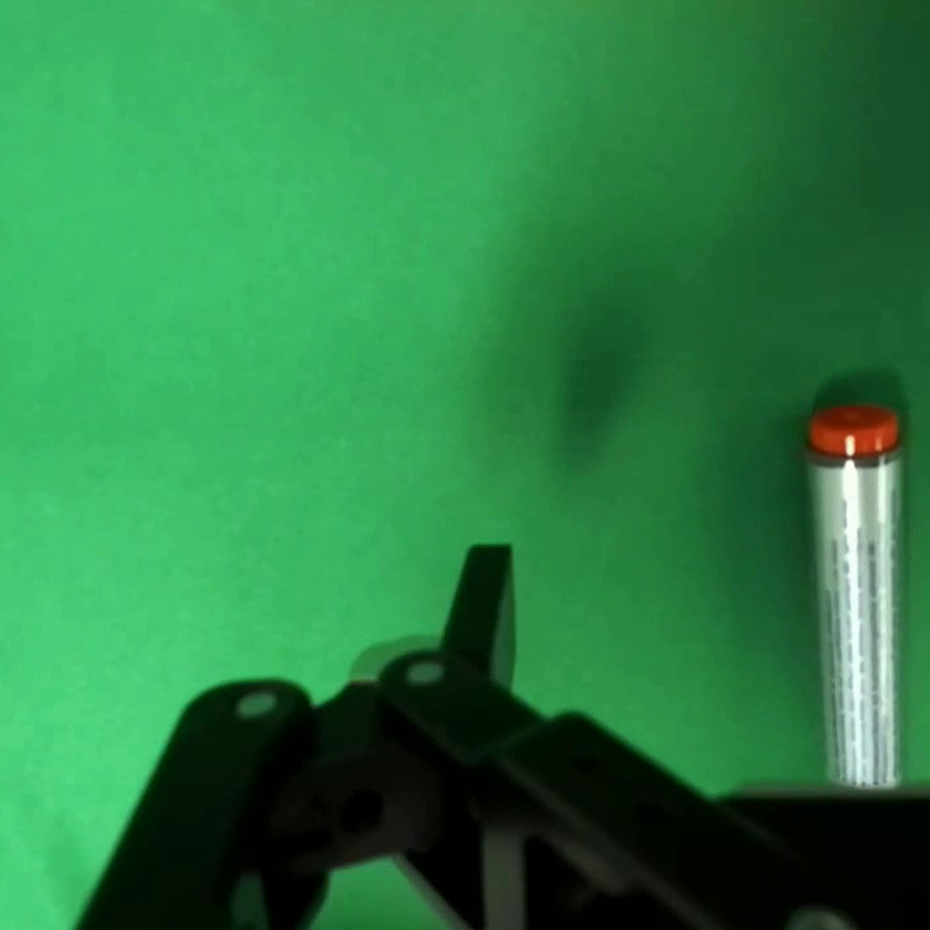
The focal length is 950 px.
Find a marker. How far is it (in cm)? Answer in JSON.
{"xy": [862, 609], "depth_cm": 19.6}
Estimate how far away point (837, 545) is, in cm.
19.2
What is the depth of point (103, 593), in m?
0.217
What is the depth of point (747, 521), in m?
0.206
